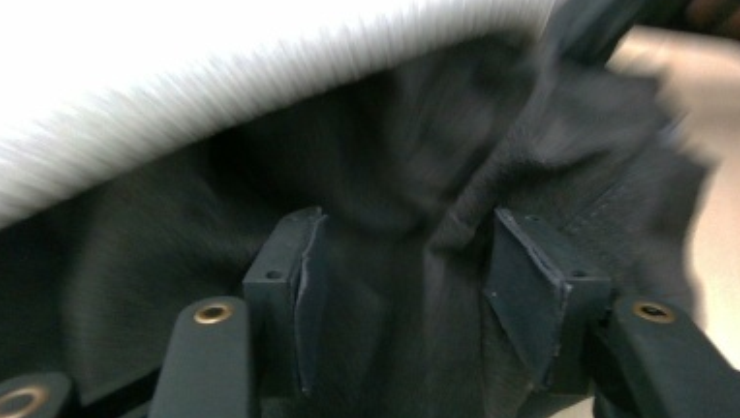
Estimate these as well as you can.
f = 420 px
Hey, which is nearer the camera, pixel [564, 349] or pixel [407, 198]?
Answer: pixel [564, 349]
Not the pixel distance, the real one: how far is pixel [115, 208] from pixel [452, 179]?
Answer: roughly 9.6 cm
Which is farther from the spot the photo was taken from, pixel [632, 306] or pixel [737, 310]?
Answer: pixel [737, 310]
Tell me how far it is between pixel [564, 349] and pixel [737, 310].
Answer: roughly 13.7 cm
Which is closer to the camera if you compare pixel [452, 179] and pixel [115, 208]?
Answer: pixel [115, 208]
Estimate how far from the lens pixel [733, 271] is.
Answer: roughly 17.0 cm
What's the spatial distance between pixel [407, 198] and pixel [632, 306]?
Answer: roughly 7.9 cm
